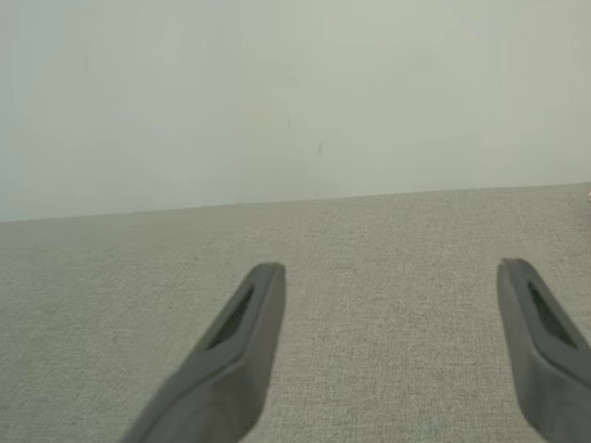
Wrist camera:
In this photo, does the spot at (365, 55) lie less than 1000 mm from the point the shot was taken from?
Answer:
yep
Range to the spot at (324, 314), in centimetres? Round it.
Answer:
32 cm
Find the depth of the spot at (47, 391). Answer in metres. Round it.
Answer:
0.31 m
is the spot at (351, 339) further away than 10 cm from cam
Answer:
yep
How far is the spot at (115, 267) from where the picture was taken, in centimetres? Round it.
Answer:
42 cm
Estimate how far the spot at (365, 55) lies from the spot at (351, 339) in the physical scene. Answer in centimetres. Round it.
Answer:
40 cm
